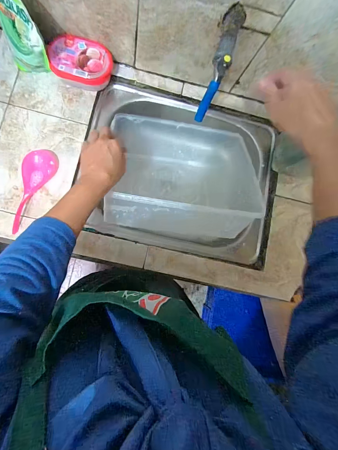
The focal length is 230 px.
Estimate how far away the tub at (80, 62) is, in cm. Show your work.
Endpoints: (46, 50), (112, 71)
True size ≈ 16.6 cm
Size in the image = √((112 − 46)² + (71 − 50)²) = 69 px
Distance = focal length × true size / size in the image = 230 × 16.6 / 69 = 55.3 cm
